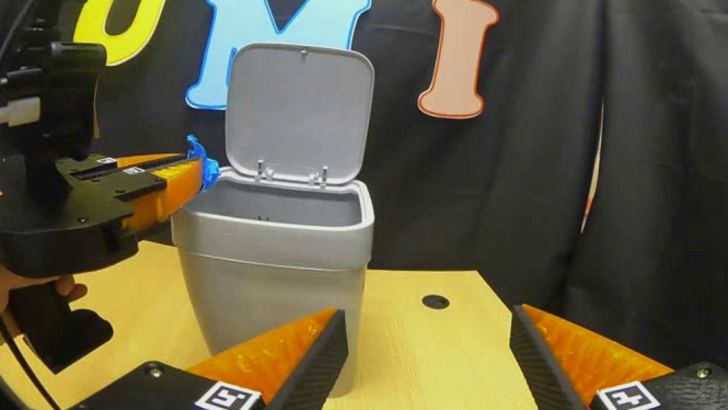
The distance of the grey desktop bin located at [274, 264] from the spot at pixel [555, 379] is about 26.9 centimeters.
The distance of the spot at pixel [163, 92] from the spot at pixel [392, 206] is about 57.7 centimeters.
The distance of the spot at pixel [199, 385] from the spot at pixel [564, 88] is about 84.8 centimeters.
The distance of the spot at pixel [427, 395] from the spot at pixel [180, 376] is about 41.7 centimeters.
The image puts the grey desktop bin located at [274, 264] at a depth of 31.5 centimeters.
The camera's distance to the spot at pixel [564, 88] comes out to 66.0 centimeters.
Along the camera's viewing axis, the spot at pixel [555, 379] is 8.5 centimeters out.
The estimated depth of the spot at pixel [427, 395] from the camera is 40.2 centimeters.
